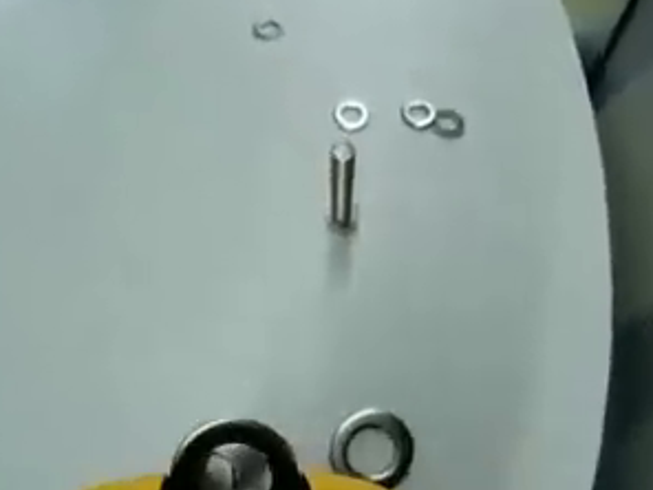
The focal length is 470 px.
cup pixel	No cup in this image.
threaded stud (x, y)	(343, 184)
